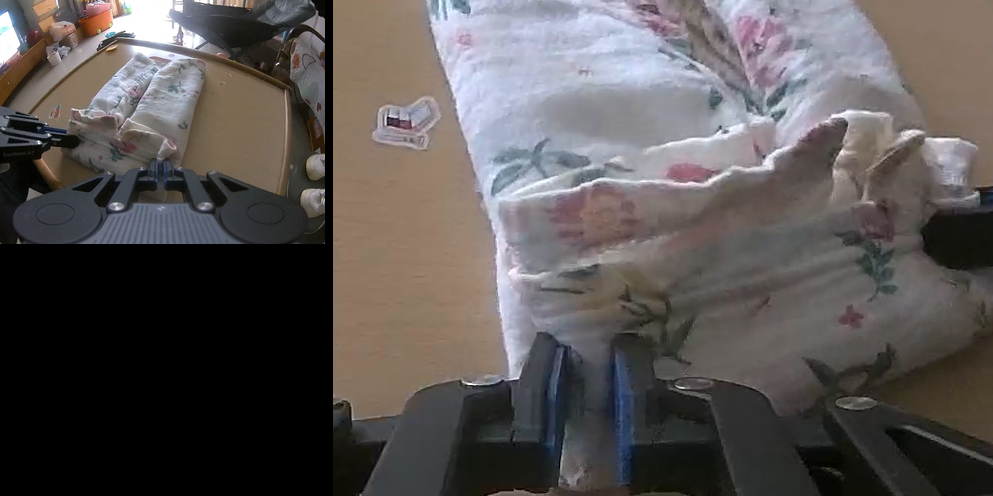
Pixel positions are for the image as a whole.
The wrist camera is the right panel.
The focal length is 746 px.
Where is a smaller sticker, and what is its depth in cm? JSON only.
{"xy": [404, 122], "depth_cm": 20.8}
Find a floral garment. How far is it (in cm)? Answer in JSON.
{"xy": [659, 83], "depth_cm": 19.6}
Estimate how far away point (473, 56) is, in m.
0.20
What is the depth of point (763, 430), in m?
0.09
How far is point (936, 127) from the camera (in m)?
0.27
